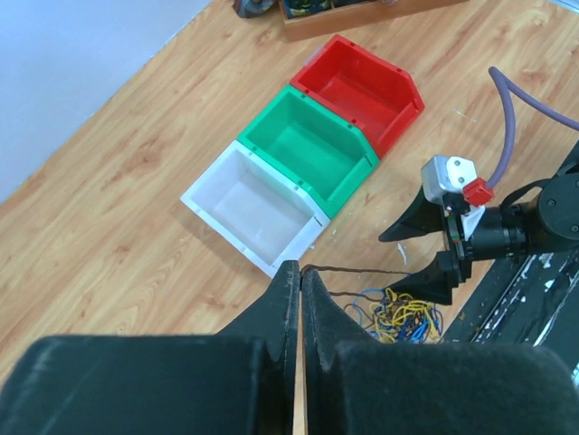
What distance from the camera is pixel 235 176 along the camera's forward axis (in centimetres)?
63.1

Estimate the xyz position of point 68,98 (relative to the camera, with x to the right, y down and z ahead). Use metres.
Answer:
(-0.379, -0.204, 0.677)

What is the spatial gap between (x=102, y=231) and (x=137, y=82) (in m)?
0.292

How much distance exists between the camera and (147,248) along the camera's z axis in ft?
2.077

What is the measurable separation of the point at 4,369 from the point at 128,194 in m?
0.322

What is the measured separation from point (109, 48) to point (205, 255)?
39.9 cm

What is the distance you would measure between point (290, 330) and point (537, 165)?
0.647 metres

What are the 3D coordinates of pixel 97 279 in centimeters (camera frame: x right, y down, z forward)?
(-30.5, 9.9, 62.7)

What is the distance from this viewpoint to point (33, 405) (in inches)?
1.23

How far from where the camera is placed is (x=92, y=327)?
0.602 meters

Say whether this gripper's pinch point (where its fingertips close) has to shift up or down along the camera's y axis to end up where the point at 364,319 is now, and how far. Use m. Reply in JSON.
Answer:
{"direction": "down", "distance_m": 0.125}

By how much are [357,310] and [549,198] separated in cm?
29.5

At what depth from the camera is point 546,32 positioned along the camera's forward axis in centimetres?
66.7

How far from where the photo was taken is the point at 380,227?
0.594 meters

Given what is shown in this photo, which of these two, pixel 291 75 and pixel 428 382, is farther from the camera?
pixel 291 75

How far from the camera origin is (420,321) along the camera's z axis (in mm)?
522

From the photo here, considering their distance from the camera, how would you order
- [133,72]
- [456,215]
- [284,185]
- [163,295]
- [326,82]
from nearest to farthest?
1. [456,215]
2. [284,185]
3. [163,295]
4. [326,82]
5. [133,72]

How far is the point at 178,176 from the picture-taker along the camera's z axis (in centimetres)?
66.9

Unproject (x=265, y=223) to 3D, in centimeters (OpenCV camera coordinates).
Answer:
(-3.7, 0.9, 61.8)

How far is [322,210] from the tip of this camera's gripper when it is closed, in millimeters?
417

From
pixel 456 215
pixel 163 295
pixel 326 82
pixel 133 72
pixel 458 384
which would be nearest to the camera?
pixel 458 384

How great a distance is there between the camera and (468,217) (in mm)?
375

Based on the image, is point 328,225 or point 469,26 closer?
point 328,225

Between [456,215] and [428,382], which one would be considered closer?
[428,382]

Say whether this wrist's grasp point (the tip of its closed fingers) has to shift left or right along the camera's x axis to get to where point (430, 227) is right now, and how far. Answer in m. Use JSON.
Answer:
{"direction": "right", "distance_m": 0.170}

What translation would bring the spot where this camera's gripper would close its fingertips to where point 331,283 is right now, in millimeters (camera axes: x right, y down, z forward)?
(58, 77, 427)

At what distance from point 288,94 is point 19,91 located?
0.414m
